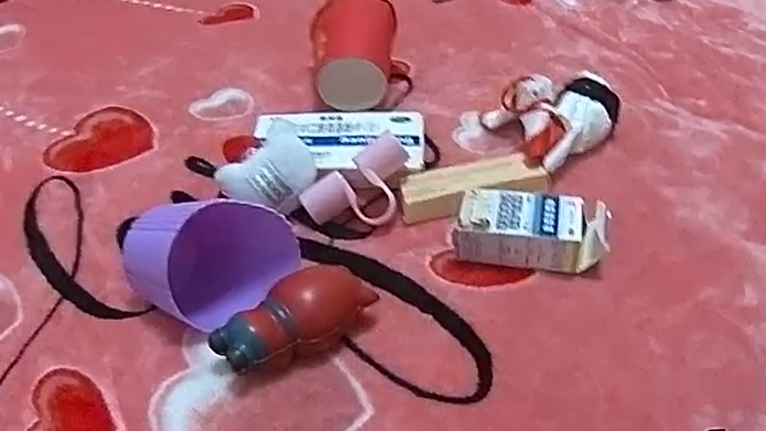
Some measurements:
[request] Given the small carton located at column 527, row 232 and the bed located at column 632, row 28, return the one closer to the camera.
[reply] the small carton
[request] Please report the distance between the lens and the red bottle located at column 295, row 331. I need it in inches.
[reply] 12 in
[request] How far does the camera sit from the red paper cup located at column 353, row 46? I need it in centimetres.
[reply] 46 cm
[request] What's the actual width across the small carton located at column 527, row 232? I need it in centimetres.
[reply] 4 cm
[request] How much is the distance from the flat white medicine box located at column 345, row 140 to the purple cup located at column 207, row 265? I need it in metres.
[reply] 0.14 m
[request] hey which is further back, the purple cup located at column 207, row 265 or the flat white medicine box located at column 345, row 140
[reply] the flat white medicine box
